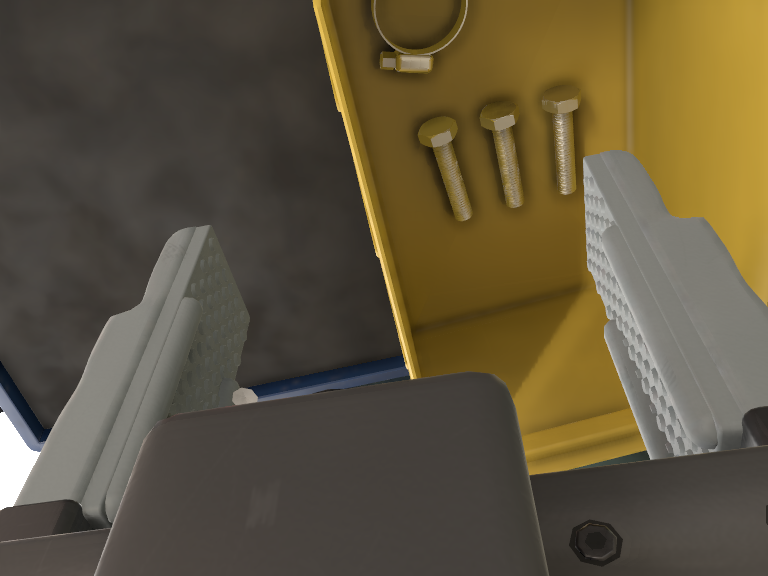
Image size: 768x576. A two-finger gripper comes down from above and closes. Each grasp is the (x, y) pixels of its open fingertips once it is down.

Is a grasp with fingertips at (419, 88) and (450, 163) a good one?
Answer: Yes

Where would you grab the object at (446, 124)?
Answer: [[427, 99], [443, 153]]

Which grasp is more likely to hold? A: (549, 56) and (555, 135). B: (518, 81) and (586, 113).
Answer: A

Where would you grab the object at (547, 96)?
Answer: [[543, 49], [564, 140]]

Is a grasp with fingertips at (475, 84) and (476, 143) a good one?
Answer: No

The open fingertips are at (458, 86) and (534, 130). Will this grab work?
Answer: No

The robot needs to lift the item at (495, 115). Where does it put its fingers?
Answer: [[494, 80], [497, 139]]

